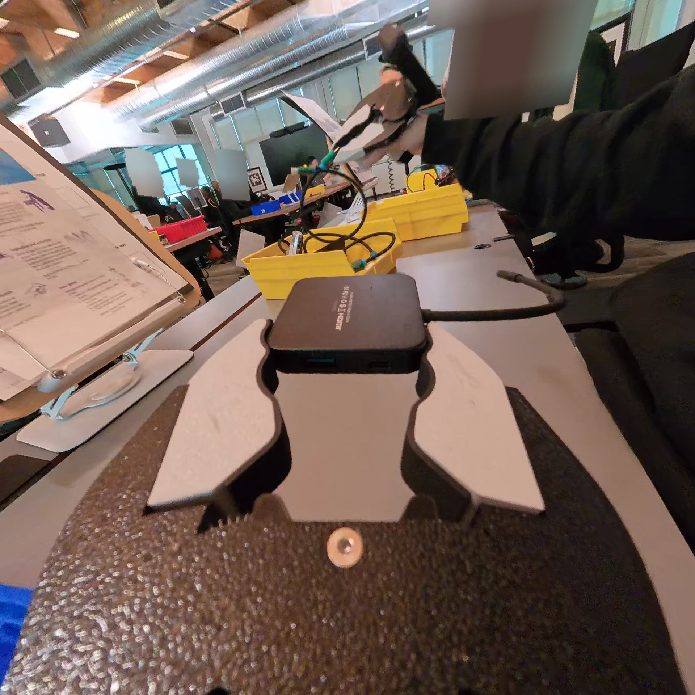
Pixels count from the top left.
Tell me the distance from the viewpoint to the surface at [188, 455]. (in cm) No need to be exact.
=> It's 7 cm away.
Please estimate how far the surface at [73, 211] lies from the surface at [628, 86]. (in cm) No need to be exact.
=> I get 147 cm.
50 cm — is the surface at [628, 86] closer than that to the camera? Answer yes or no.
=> No
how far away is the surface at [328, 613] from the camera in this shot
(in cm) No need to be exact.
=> 4 cm.
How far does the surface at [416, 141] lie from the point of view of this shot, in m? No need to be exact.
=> Maybe 0.48 m.
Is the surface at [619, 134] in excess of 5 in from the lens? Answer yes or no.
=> Yes
